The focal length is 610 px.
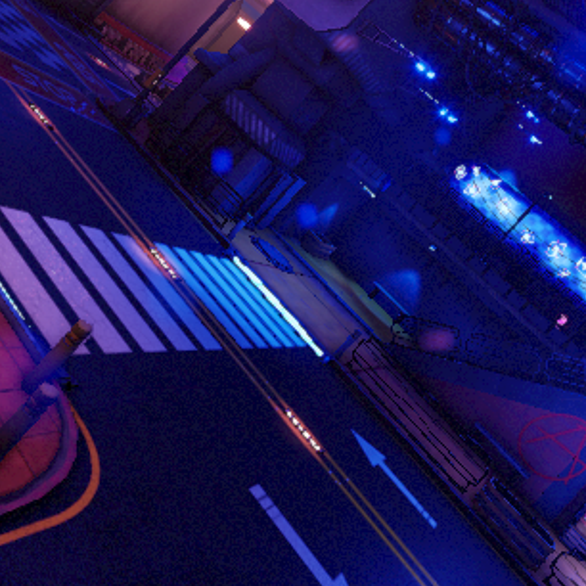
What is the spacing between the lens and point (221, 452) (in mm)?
11248

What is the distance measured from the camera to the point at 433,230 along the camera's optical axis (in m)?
30.9

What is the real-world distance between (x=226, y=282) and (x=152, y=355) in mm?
6415

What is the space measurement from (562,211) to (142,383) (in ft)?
101

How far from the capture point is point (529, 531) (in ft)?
55.3

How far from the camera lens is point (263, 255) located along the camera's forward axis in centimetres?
2297

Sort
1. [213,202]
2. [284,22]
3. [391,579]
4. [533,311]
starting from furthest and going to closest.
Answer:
[533,311] > [284,22] > [213,202] > [391,579]

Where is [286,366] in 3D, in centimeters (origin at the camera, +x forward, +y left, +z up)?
(1649, 6, -173)

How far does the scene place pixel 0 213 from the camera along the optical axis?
12178 mm

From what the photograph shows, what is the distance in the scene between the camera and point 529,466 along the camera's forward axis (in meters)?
22.5

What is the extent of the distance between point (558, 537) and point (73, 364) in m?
18.2

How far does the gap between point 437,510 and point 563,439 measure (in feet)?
27.6

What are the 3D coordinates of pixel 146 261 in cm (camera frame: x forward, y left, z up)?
(1533, 336, 89)

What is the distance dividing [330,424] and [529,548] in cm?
644

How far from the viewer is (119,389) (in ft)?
34.7

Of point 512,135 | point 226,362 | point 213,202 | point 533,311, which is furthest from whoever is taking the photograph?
point 512,135

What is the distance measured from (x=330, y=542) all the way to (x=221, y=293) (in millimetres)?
7579

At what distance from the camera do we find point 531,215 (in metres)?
34.9

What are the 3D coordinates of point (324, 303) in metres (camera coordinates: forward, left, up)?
(23.94, -1.32, -0.25)

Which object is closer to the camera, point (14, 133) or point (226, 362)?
point (226, 362)

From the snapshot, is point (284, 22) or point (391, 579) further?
point (284, 22)

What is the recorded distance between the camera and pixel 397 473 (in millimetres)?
16206

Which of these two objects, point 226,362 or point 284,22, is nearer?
point 226,362
